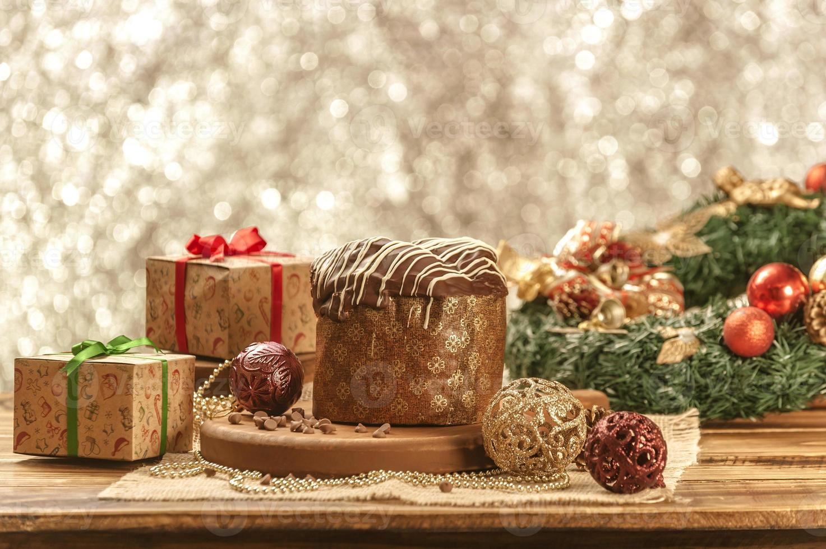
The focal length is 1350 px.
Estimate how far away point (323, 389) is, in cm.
101.0
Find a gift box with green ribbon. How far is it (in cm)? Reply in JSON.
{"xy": [104, 401], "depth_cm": 98.2}
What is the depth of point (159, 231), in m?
1.518
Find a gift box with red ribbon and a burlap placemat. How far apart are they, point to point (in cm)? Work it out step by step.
Gift box with red ribbon: pixel (229, 296), depth ≈ 112.5 cm
Burlap placemat: pixel (408, 493), depth ≈ 90.0 cm
Gap in the image plane ≈ 19.7 cm
Depth gap = 112.5 − 90.0 = 22.5 cm
Distance = √(gap in the image plane² + depth gap²) = √(19.7² + 22.5²) = 29.9 cm
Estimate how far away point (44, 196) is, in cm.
149.7
